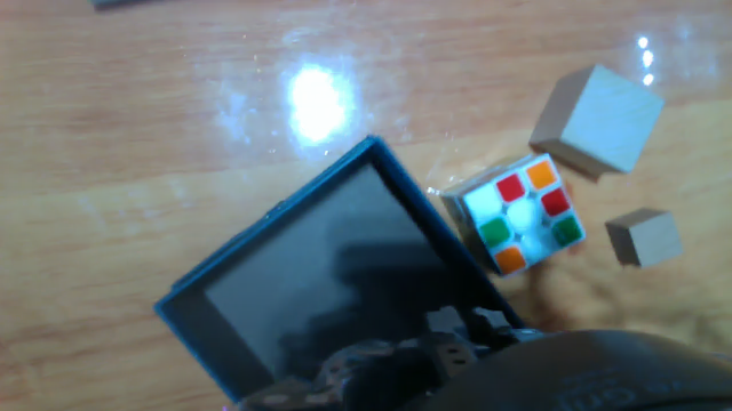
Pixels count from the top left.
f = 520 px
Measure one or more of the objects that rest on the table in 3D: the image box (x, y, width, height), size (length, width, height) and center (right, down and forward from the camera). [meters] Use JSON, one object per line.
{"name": "wooden cube", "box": [530, 65, 135, 112], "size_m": [0.053, 0.052, 0.053], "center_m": [0.138, -0.050, 0.325]}
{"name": "wooden cube", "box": [606, 208, 76, 59], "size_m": [0.033, 0.033, 0.031], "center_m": [0.181, 0.020, 0.343]}

